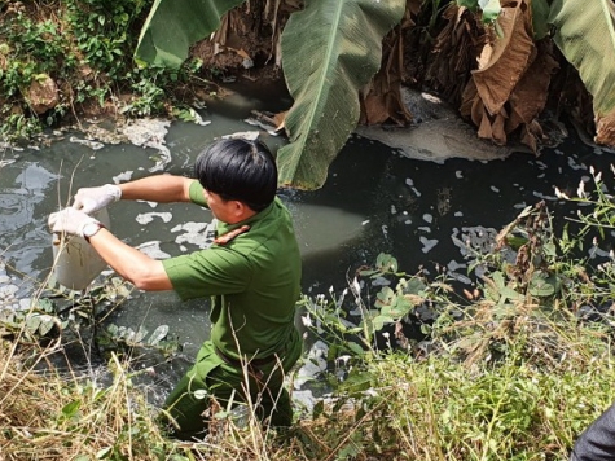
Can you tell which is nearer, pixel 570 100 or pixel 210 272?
pixel 210 272

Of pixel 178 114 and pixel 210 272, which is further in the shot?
pixel 178 114

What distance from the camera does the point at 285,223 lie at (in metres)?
2.85

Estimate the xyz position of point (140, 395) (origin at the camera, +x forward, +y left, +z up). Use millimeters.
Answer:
(2900, 538, -534)

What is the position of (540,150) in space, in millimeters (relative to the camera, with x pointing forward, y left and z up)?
(6329, -1698, 581)

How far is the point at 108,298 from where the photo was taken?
433 centimetres

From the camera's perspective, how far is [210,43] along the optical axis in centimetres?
650

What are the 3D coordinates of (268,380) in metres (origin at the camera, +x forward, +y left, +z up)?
(2.85, 0.12, -0.48)

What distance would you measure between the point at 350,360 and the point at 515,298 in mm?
832

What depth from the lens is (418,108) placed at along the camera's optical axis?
21.6 feet

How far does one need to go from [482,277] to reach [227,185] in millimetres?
2547

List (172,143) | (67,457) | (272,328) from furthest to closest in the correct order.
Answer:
1. (172,143)
2. (272,328)
3. (67,457)

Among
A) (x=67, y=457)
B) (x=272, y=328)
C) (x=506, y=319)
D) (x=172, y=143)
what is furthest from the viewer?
(x=172, y=143)

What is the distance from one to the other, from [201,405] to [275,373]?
0.27 metres

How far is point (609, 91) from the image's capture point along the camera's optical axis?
489 centimetres

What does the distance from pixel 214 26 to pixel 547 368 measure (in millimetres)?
2501

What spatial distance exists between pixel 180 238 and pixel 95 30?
1.95 m

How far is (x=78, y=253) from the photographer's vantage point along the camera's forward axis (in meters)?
3.40

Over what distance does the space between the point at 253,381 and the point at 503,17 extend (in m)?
3.21

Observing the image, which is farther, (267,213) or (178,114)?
(178,114)

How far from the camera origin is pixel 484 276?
4410mm

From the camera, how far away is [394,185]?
5.81m

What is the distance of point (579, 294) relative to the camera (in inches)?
163
